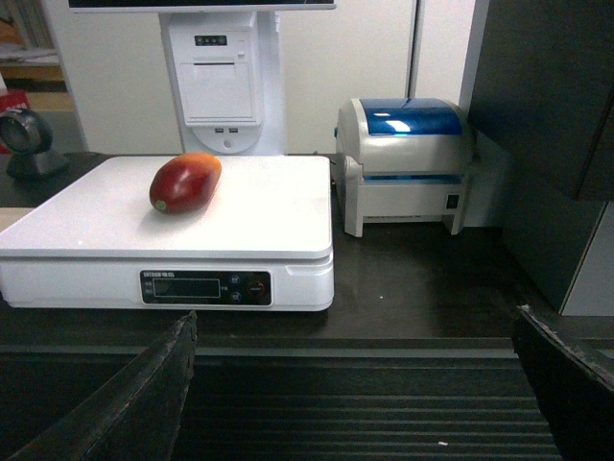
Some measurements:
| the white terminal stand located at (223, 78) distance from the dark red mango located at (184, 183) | 26.5cm. |
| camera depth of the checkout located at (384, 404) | 43.0cm. |
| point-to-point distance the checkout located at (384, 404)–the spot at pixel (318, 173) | 31.0cm. |
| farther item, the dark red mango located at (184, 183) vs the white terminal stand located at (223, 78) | The white terminal stand. |
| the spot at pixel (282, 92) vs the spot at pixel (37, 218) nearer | The spot at pixel (37, 218). |
